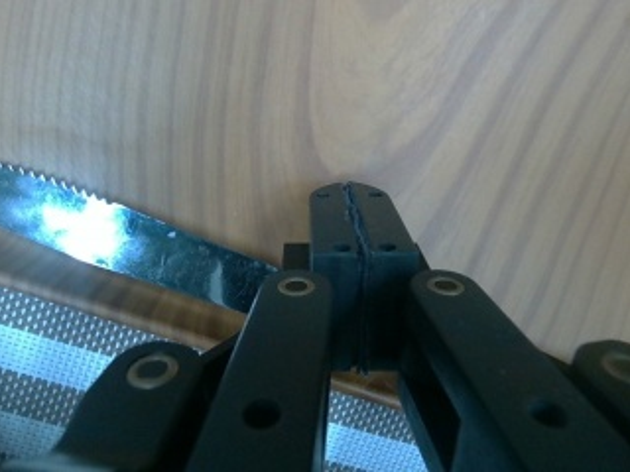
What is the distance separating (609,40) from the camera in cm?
11.0

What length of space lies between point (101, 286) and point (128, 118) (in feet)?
0.131

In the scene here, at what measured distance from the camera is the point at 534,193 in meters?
0.113

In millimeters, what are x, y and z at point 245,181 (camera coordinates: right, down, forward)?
(-17, -13, 106)

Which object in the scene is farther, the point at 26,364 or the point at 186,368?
the point at 26,364

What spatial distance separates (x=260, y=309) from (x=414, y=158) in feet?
0.203

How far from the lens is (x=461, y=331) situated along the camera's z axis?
0.063 meters

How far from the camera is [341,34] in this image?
0.339 ft

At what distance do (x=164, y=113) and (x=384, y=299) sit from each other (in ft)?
0.221

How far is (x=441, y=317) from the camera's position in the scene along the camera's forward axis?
66 mm

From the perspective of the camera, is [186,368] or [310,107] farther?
[310,107]

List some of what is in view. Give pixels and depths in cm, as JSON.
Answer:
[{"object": "serrated steel knife", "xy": [77, 221], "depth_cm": 10.2}]

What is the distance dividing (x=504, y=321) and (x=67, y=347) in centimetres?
10.4

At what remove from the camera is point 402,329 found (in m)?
0.081

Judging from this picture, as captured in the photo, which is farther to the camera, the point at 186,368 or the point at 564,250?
the point at 564,250

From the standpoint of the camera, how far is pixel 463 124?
10.9 cm

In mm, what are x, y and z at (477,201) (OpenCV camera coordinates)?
(43, -9, 112)

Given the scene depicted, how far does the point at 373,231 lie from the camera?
0.082 meters
